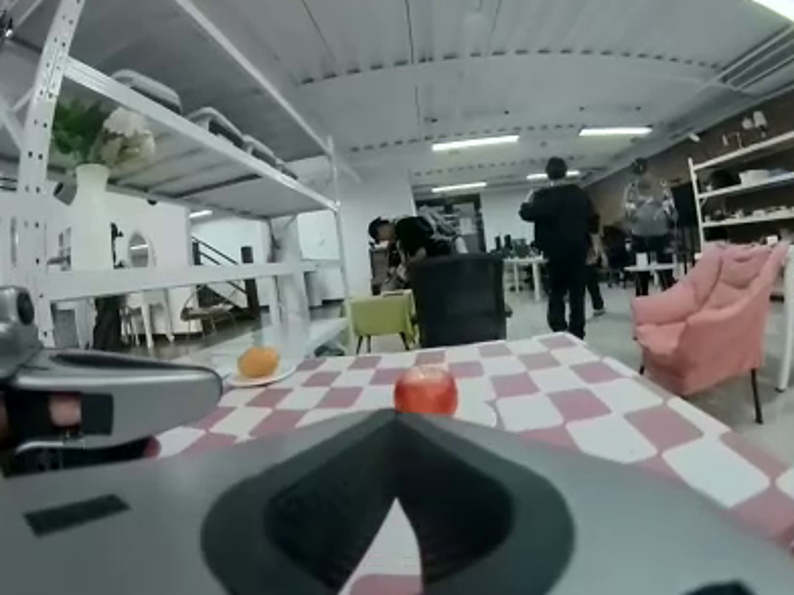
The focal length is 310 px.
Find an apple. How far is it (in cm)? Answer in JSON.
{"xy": [426, 389], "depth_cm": 33.6}
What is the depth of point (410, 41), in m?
2.343
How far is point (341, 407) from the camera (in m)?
0.453
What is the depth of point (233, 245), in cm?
530.6
